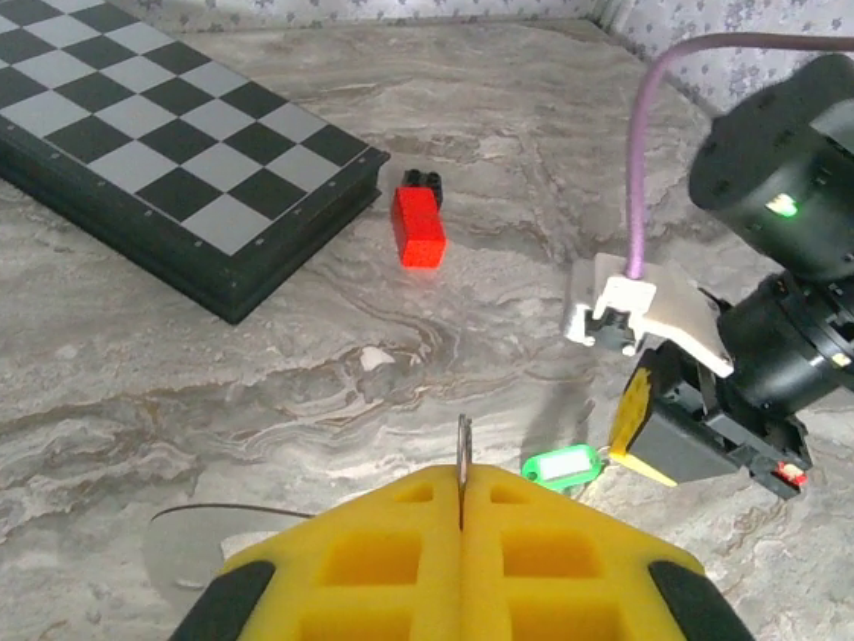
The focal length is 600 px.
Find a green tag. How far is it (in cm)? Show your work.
Pixel: (559, 469)
Endpoints: (557, 449), (567, 486)
Size in the image = √((567 - 557)² + (486 - 449)²) = 38 px
Physical size ≈ 2.2 cm
Distance from the camera = focal length · physical size / size in the image = 600 · 2.2 / 38 = 34.7 cm
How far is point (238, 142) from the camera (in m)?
0.438
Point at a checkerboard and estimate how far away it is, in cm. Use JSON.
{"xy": [207, 177], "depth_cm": 40.5}
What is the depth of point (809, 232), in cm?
21.6
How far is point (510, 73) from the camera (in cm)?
70.7
